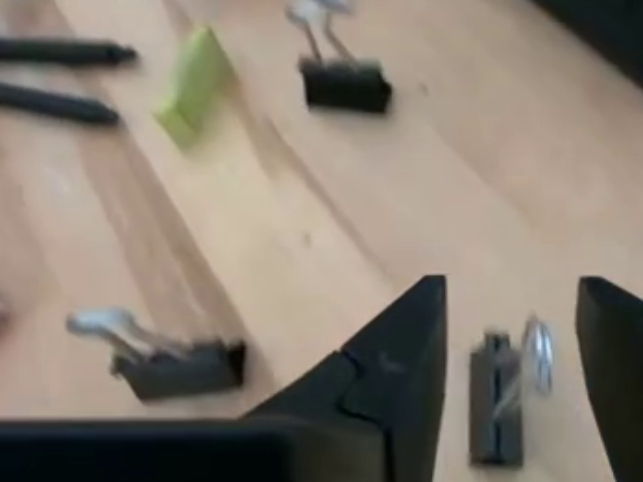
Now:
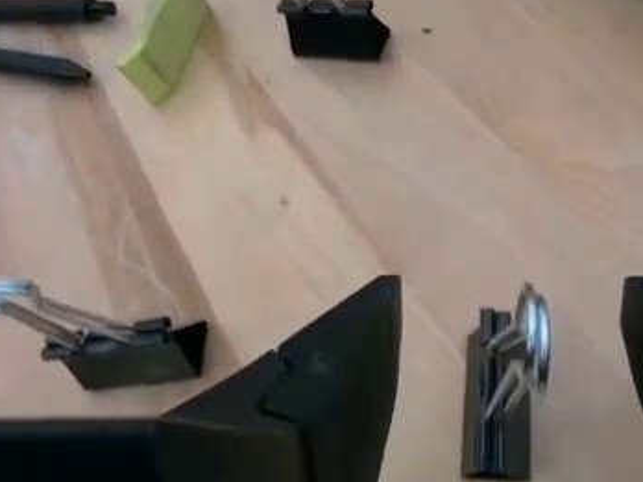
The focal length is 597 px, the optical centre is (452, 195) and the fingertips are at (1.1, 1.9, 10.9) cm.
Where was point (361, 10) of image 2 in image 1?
[372, 74]
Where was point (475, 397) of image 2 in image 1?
[485, 401]
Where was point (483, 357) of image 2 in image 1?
[488, 370]
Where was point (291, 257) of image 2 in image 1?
[315, 287]
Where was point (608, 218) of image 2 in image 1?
[579, 255]
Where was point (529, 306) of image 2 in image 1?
[536, 331]
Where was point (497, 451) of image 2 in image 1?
[502, 443]
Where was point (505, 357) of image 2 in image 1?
[509, 370]
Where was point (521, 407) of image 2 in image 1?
[519, 407]
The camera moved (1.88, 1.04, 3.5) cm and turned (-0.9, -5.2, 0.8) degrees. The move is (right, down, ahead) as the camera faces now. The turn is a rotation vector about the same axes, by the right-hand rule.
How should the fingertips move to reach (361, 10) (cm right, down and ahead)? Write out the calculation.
Match in image 1: (372, 74)
Lens distortion: small
With the camera's turn undone = (372, 74) rotated by (0.9, 5.2, -0.8) degrees = (425, 66)
Parallax in x = 425 - 361 = 64 px
Pixels from centre = 425 - 452 = -27 px
Depth = (focal length * move right - pixels from centre * move ahead) / parallax = (597 * 1.88 - (-27) * 3.5) / 64 = (1122.36 - (-94.5)) / 64 = 1216.86 / 64 = 19.0 cm
Right of the camera = (x - centre x) * depth / focal length = (361 - 452) * 19.0 / 597 = -2.9 cm
Down from the camera = (y - centre y) * depth / focal length = (10 - 195) * 19.0 / 597 = -5.9 cm
Offset = (right, down, depth) - fingertips = (-2.9, -5.9, 19.0) - (1.1, 1.9, 10.9) = (-4.0, -7.8, 8.1) cm
Between the fingers? no
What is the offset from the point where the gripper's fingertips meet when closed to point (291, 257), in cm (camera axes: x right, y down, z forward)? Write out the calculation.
Match in image 1: (315, 287)
Lens distortion: small
With the camera's turn undone = (315, 287) rotated by (0.9, 5.2, -0.8) degrees = (372, 277)
Parallax in x = 372 - 291 = 81 px
Pixels from centre = 372 - 452 = -80 px
Depth = (focal length * move right - pixels from centre * move ahead) / parallax = (597 * 1.88 - (-80) * 3.5) / 81 = (1122.36 - (-280)) / 81 = 1402.36 / 81 = 17.3 cm
Right of the camera = (x - centre x) * depth / focal length = (291 - 452) * 17.3 / 597 = -4.7 cm
Down from the camera = (y - centre y) * depth / focal length = (257 - 195) * 17.3 / 597 = 1.8 cm
Offset = (right, down, depth) - fingertips = (-4.7, 1.8, 17.3) - (1.1, 1.9, 10.9) = (-5.8, -0.1, 6.4) cm
Between the fingers? no
